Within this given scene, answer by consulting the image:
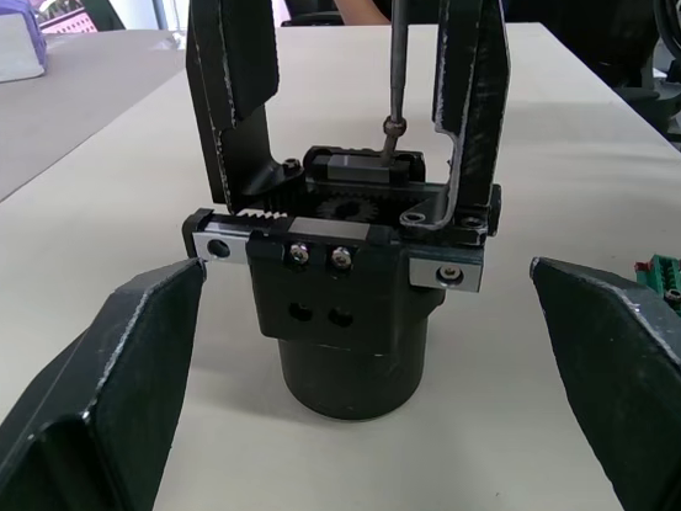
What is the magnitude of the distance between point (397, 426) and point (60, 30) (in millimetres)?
941

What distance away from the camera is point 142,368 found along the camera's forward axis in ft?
0.226

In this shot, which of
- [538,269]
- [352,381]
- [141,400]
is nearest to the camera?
[141,400]

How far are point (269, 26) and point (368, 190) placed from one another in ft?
0.162

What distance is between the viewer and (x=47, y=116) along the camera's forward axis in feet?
1.311

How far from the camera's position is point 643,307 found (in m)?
0.072

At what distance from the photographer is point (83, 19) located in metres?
0.865

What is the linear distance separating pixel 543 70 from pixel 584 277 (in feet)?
1.353

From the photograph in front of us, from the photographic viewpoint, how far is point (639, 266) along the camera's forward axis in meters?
0.183

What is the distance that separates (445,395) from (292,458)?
51mm

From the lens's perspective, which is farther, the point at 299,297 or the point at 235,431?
the point at 235,431

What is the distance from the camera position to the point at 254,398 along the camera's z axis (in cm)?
15.4

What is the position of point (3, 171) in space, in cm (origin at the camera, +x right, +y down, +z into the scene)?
(-22.1, -5.5, 30.9)

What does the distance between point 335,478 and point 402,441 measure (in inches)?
0.86

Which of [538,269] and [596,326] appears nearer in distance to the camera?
[596,326]

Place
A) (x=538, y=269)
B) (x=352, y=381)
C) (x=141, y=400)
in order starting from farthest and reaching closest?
(x=352, y=381)
(x=538, y=269)
(x=141, y=400)

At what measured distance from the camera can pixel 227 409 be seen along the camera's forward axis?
151 millimetres

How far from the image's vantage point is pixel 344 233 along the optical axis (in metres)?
0.109

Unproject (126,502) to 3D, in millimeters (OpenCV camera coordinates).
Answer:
(-29, 33, 64)

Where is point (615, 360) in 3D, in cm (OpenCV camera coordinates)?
(4.2, 1.6, 7.4)

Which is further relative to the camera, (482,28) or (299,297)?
(299,297)

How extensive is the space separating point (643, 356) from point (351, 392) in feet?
0.272

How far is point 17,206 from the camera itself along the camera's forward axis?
0.269 meters
